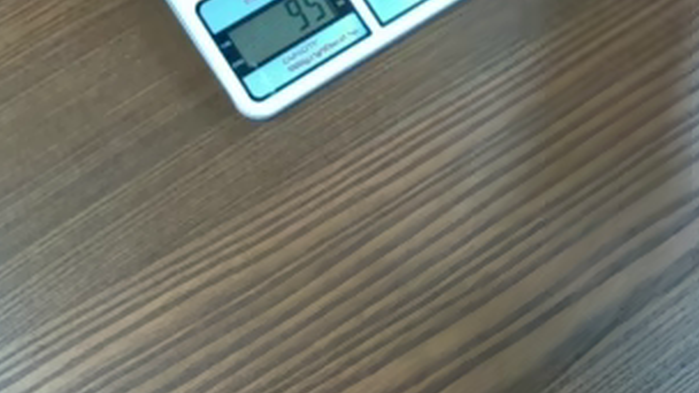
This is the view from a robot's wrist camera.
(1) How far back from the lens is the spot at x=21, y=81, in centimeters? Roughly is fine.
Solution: 34
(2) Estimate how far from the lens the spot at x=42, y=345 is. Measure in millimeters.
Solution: 319
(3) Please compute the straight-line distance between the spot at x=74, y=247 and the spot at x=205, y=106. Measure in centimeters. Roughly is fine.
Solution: 9
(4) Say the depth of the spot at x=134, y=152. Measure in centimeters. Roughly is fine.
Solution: 34
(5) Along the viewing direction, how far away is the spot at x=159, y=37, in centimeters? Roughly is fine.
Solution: 36
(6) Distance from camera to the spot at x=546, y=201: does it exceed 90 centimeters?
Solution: No.
